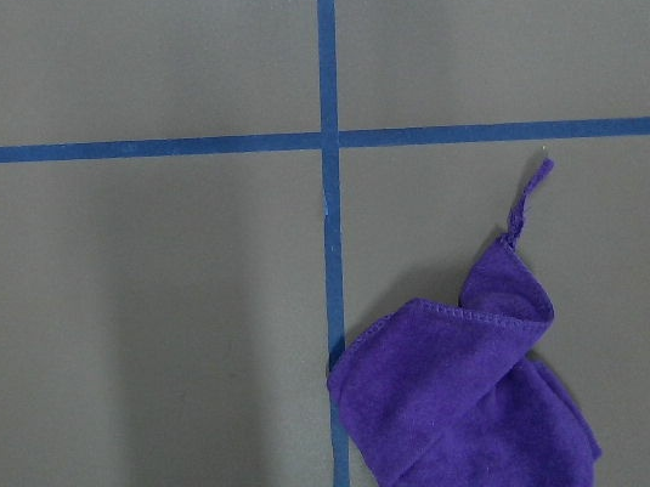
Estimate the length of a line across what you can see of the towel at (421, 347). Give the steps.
True span ≈ 11.3 cm
Opposite edges: (337, 362), (549, 326)
Span in the image = √((549 - 337)² + (362 - 326)²) = 215 px
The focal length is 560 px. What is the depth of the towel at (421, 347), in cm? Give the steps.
Distance = focal length × true span / span in the image = 560 × 11.3 / 215 = 29.4 cm
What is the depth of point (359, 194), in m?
0.328
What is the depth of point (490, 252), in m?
0.319
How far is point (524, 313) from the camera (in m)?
0.305
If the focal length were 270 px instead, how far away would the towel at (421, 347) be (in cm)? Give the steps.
Distance = focal length × true span / span in the image = 270 × 11.3 / 215 = 14.2 cm
